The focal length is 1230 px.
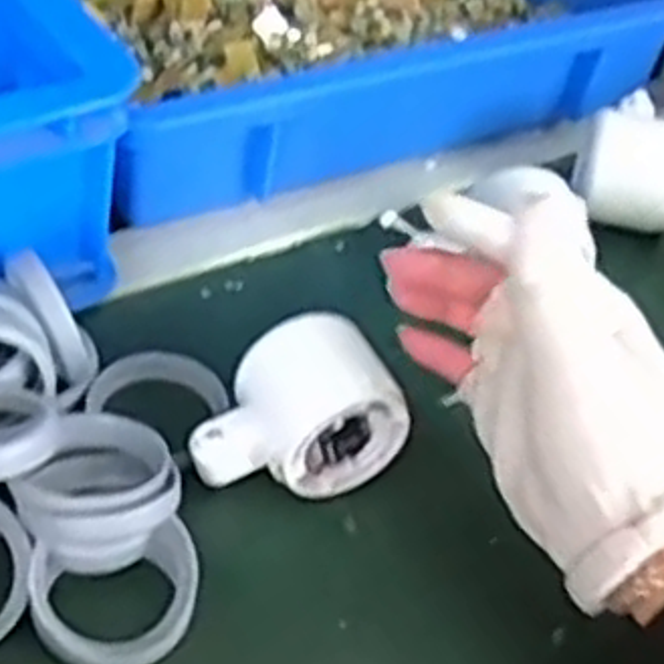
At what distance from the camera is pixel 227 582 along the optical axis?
0.469m

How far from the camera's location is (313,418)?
1.568ft

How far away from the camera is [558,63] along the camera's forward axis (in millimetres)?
680

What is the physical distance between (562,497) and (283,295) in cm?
21.6

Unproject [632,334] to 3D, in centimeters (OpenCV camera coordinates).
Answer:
(10.5, 0.1, 43.4)

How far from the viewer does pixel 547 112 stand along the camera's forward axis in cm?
70.7

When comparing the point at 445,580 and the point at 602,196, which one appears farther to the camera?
the point at 602,196

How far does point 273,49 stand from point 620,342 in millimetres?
310

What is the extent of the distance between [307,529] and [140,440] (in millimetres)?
78

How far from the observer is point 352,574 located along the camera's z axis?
18.90 inches

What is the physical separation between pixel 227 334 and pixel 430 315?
0.394ft

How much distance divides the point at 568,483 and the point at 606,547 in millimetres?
25

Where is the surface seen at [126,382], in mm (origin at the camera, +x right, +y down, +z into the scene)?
(-90, 22, 534)

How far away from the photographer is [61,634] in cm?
43.2

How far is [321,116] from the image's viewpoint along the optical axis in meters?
0.605

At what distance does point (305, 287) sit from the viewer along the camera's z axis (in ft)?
2.000

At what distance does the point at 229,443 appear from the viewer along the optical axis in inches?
19.18

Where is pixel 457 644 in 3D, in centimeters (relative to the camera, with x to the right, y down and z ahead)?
(4.6, 11.6, 46.4)

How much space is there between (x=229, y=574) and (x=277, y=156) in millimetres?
225
